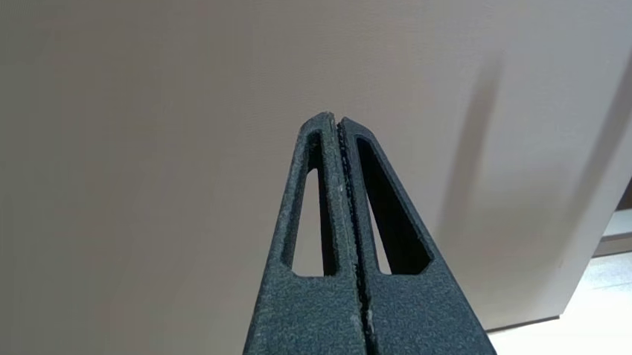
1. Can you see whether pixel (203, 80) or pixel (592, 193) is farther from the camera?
Pixel (592, 193) is the farther one.
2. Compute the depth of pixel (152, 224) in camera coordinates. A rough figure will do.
Somewhere near 54 cm.
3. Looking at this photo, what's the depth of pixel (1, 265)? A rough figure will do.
Estimated at 54 cm.
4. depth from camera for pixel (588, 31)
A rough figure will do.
About 47 cm from the camera.
